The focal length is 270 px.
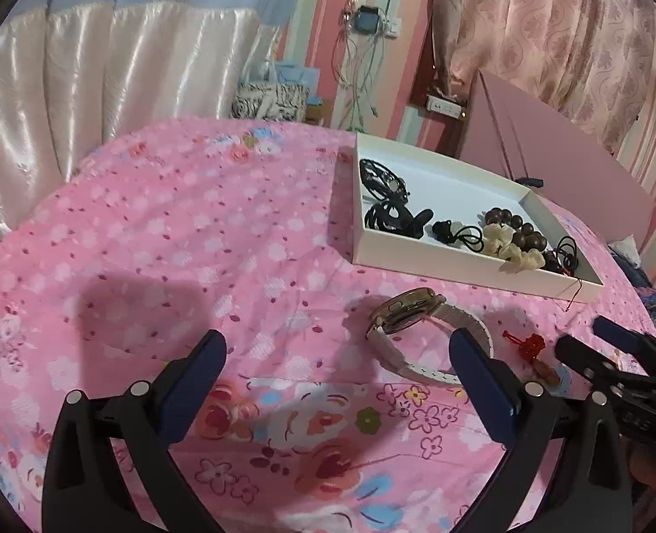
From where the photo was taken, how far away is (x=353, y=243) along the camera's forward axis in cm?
21.3

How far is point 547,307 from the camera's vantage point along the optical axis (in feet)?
0.69

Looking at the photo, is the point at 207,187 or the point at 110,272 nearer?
the point at 110,272

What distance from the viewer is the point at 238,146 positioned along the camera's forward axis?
30.4cm

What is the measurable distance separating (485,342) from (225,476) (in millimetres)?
162

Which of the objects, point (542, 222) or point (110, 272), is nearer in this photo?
point (110, 272)

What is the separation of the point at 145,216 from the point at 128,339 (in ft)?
0.38

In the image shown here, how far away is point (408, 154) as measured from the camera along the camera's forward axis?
364mm

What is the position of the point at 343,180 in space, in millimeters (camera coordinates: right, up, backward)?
(18, 99, -306)

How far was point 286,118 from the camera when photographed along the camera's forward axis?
64.9 centimetres

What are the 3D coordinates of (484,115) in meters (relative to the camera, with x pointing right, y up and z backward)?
(0.607, 0.584, -0.818)

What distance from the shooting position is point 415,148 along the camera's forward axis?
14.03 inches

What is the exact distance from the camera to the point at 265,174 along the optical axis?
0.28 m

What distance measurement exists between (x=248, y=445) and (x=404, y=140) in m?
1.18

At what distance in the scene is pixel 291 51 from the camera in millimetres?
815

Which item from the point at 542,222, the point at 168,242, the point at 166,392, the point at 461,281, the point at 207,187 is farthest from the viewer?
the point at 542,222

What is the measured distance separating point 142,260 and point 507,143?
1.23 metres

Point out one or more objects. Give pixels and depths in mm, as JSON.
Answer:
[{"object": "bed", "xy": [168, 240], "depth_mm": 184}, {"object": "watch", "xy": [404, 310], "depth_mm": 146}, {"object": "box", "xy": [407, 248], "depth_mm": 191}]
